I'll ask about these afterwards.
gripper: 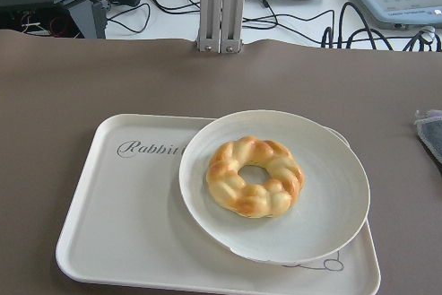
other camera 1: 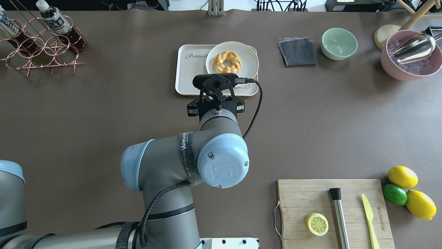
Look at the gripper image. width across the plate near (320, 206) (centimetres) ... 20
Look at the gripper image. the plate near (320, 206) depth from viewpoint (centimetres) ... 44
